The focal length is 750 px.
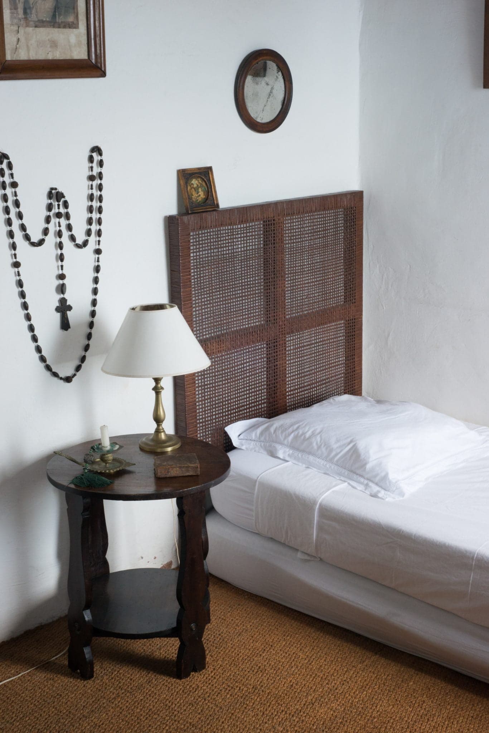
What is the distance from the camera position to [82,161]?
91.6 inches

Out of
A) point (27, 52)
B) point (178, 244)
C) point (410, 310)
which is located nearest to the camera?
point (27, 52)

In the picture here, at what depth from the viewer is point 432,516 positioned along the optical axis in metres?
2.25

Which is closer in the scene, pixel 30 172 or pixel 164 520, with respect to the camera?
pixel 30 172

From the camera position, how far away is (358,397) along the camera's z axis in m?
3.14

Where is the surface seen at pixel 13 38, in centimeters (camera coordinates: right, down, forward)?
(-64, -91, 208)

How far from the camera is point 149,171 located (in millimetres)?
2502

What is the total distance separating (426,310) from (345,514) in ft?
3.83

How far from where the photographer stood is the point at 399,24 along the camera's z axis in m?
3.03

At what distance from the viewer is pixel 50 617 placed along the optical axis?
2.50m

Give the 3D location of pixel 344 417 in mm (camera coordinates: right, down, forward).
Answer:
(376, 192, 2799)

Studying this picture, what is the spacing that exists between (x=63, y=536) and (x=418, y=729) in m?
1.24

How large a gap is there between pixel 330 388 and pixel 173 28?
1.60m

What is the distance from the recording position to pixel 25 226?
2221 mm

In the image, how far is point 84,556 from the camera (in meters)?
2.16

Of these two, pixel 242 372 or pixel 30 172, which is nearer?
pixel 30 172

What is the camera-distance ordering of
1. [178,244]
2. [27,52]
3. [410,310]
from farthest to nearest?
[410,310] → [178,244] → [27,52]

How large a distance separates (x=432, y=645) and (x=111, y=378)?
4.29 feet

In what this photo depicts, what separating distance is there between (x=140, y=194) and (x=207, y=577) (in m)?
1.26

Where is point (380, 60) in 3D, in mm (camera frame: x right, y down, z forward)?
(568, -1280, 3123)

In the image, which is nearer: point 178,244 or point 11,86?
point 11,86

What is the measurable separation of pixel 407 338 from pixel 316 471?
0.95m

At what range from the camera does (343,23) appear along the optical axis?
122 inches
